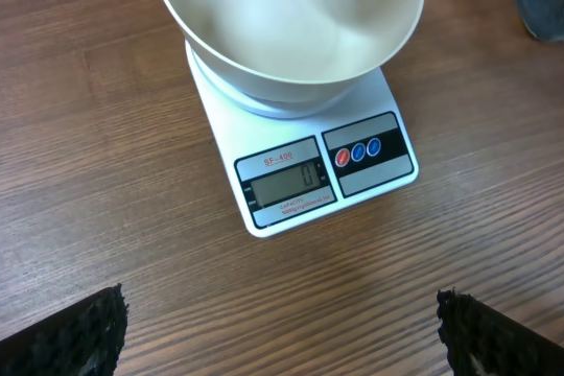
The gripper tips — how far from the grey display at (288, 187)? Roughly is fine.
17 cm
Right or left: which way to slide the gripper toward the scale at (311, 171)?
right
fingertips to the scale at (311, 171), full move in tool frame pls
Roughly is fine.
right: 2 cm; down: 3 cm; forward: 17 cm
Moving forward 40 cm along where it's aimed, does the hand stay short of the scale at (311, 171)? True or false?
false
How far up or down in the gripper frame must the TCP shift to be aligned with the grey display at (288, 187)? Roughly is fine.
down: 4 cm
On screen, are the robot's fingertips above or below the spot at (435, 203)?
below
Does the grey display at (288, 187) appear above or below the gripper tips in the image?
above
